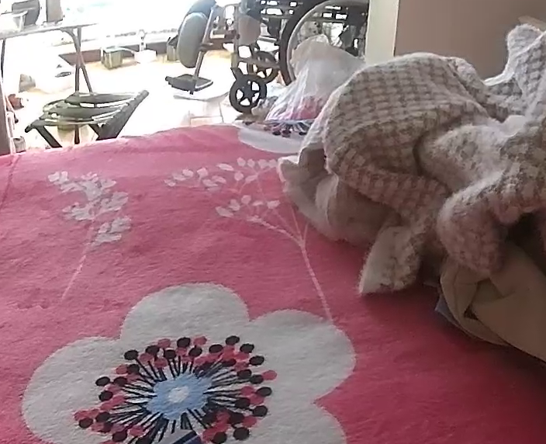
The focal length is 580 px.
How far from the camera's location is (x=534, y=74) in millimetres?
488

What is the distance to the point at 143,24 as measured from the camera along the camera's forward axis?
9.405 feet

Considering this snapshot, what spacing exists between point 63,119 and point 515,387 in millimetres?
1488

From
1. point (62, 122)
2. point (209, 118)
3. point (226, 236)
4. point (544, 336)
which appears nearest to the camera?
point (544, 336)

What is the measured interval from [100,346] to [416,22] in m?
1.510

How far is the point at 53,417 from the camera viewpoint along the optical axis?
389 mm

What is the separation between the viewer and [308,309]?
48.8 centimetres

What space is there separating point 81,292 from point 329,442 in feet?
0.932

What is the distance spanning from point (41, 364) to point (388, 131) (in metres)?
0.360

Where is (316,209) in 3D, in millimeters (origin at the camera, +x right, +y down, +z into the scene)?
(46, -13, 601)

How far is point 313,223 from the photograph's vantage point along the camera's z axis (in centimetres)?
60.2

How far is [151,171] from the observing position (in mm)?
679

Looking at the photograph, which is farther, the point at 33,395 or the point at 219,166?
the point at 219,166

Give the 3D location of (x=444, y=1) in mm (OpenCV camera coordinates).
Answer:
(490, -691, 1619)

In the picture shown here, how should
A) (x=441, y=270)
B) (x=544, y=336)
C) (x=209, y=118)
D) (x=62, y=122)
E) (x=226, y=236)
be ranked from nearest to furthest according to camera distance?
1. (x=544, y=336)
2. (x=441, y=270)
3. (x=226, y=236)
4. (x=62, y=122)
5. (x=209, y=118)

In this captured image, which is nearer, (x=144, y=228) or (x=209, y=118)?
(x=144, y=228)

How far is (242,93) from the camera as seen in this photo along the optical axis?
7.485ft

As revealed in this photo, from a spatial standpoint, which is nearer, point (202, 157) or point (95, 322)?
point (95, 322)

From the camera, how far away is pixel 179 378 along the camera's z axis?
0.423 m

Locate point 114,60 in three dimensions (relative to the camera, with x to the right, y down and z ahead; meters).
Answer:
(-0.823, -0.818, 2.757)

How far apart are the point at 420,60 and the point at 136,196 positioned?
0.344 meters

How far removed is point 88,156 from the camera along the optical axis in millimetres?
717

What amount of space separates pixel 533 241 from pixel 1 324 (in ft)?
1.507
